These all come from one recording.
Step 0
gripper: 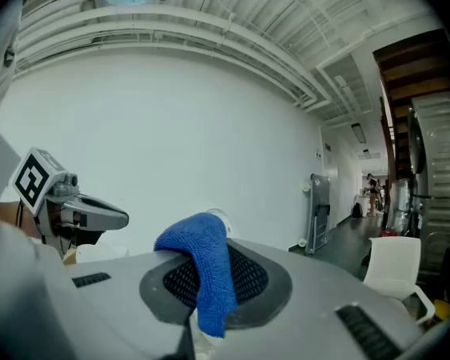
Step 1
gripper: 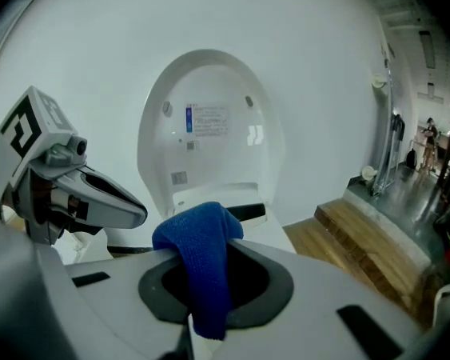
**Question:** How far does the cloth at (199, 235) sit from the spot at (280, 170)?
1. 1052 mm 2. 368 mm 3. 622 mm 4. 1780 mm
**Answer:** 2

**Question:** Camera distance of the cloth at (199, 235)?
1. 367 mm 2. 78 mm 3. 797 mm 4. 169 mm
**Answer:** 2

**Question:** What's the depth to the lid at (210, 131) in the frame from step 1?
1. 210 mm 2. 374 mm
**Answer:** 2

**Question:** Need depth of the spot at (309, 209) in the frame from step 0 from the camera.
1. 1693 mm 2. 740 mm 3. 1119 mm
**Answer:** 1

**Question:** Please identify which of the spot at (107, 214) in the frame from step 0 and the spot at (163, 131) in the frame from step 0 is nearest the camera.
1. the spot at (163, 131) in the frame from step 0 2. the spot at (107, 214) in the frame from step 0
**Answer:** 2

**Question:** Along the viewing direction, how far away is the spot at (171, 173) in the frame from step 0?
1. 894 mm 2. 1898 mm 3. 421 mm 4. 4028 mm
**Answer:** 1

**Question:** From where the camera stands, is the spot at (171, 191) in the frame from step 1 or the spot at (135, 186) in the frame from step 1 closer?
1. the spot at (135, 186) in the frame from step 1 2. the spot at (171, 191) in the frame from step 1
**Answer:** 2

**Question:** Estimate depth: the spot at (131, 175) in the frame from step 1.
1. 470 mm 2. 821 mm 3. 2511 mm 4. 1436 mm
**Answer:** 1

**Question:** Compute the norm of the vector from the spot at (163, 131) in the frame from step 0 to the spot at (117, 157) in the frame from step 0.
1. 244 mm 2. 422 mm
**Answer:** 2

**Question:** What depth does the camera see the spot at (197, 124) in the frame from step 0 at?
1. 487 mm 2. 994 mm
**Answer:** 2

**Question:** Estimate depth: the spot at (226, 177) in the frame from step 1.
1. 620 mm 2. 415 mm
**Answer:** 2

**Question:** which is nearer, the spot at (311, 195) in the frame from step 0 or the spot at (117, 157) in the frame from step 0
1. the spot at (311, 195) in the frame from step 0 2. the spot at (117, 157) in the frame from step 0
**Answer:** 2

